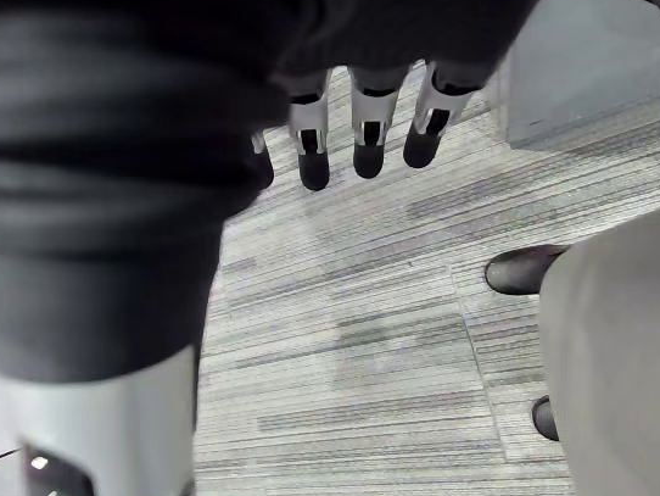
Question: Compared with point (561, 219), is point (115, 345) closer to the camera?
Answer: yes

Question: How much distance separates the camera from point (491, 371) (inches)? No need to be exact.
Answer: 22 inches

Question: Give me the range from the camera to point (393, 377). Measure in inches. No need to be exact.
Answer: 24 inches

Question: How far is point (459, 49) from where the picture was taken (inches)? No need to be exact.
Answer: 3 inches

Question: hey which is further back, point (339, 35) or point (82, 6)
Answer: point (339, 35)

